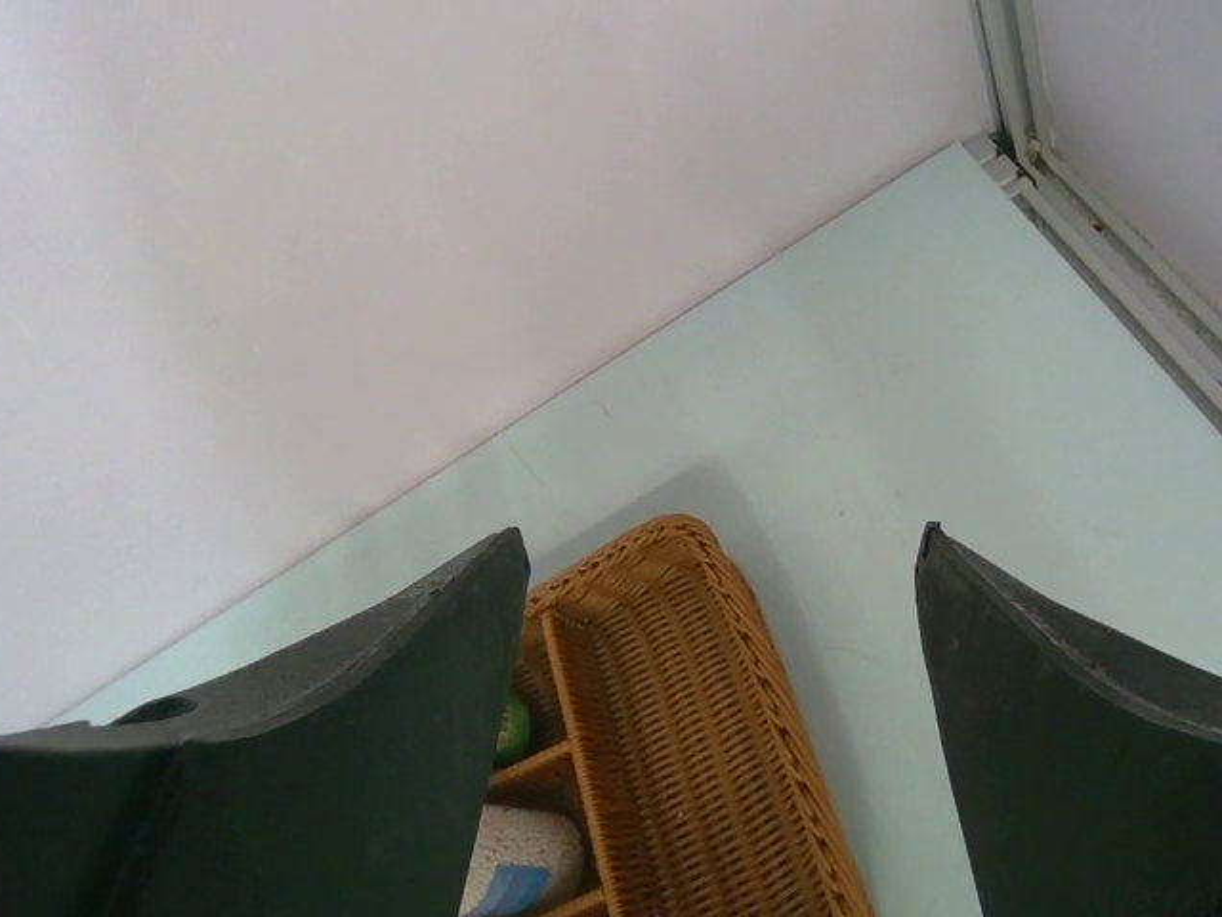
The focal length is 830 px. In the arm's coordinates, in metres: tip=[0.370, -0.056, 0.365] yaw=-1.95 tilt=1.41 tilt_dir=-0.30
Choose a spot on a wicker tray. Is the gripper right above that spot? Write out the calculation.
Wicker tray: at (671, 763)
Where the gripper would land: (1014, 783)
Gap right in the image ≈ -0.200 m
Gap up in the image ≈ 0.023 m
Image right, in the arm's axes = (cos(yaw), sin(yaw)) = (cos(-1.95), sin(-1.95)) = (-0.370, -0.929)
Image up, in the arm's axes = (-sin(yaw), cos(yaw)) = (0.929, -0.370)
Move = gap right × image right + gap up × image up = -0.200 × (-0.370, -0.929) + 0.023 × (0.929, -0.370) = (0.095, 0.177) m
New position = tip + move = (0.370, -0.056) + (0.095, 0.177) = (0.465, 0.121) m
Length of the move = √(0.095² + 0.177²) = 0.201 m
Lined up (within 0.02 m)? 0.201 ≥ 0.02, so no
